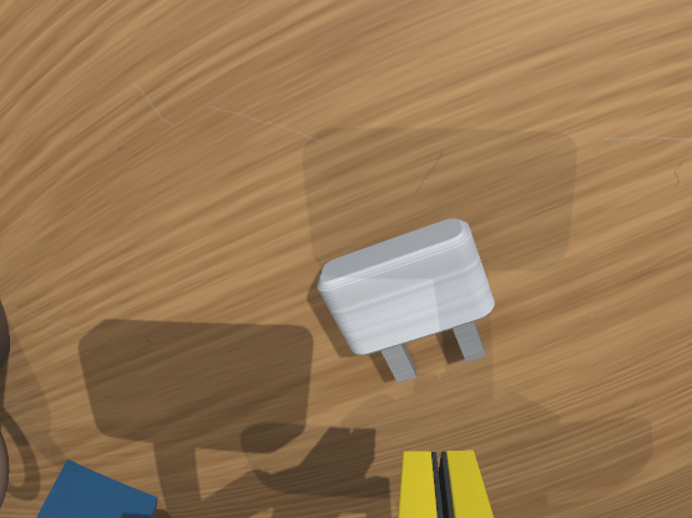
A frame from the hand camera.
(1) You're trying to reach the block. Move left or right?
Solution: left
(2) What is the lateral distance, with direction, from the gripper tips to the charger in centimetres?
Solution: 0.5cm to the left
(3) How far does the TCP still need to travel forward to reach the level of the block in centimetres?
Solution: roughly 3.8cm
(4) how far to strafe and how far to raise or lower to aim at point 328,255
[centimetres]
Solution: 2.8cm to the left; 3.1cm up
(5) How long is a straight line from the fingertips to point 610,198 in centimetres?
Solution: roughly 8.8cm
(6) Find how much the charger is above or below the end effector axis, per the wrist camera. [centimetres]
Solution: 2.8cm up
(7) Please estimate how far the charger lies ahead of the gripper tips along its pointing axis. [centimetres]
Solution: roughly 3.7cm
